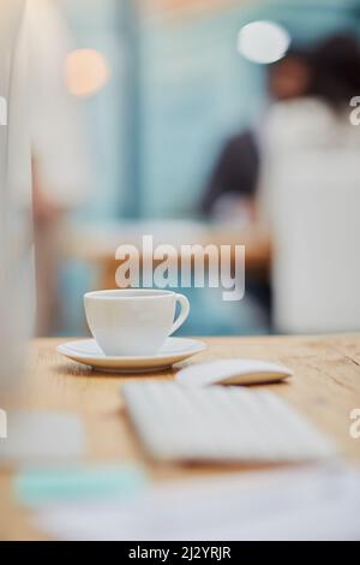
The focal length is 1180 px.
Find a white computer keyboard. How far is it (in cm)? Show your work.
Pixel: (221, 424)
Opposite edges: (127, 408), (334, 446)
Size in the image = √((334 - 127)² + (446 - 408)²) = 210 px
Actual size ≈ 16.9 cm
Distance = focal length · actual size / size in the image = 1180 · 16.9 / 210 = 95.0 cm
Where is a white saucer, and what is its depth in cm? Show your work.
Pixel: (131, 363)
Opposite edges: (59, 352), (205, 348)
Size in the image = √((205 - 59)² + (352 - 348)²) = 146 px
Actual size ≈ 15.2 cm
Distance = focal length · actual size / size in the image = 1180 · 15.2 / 146 = 122.8 cm
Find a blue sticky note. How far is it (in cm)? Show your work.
Pixel: (77, 483)
Opposite edges: (13, 488), (145, 479)
Size in the image = √((145 - 13)² + (488 - 479)²) = 132 px
Actual size ≈ 9.8 cm
Distance = focal length · actual size / size in the image = 1180 · 9.8 / 132 = 87.6 cm
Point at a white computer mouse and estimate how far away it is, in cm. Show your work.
Pixel: (232, 373)
Opposite edges: (175, 376), (291, 370)
Size in the image = √((291 - 175)² + (376 - 370)²) = 116 px
Actual size ≈ 11.1 cm
Distance = focal length · actual size / size in the image = 1180 · 11.1 / 116 = 112.9 cm
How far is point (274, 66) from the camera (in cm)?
165.3
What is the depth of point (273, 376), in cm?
116.4
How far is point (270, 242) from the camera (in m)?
1.756
